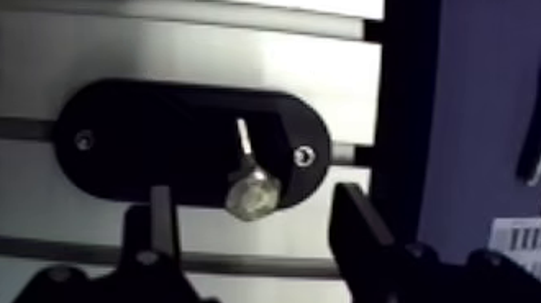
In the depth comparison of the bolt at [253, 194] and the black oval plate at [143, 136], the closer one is the bolt.
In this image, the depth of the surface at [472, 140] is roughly 254 mm.
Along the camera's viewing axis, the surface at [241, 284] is 258 mm out.
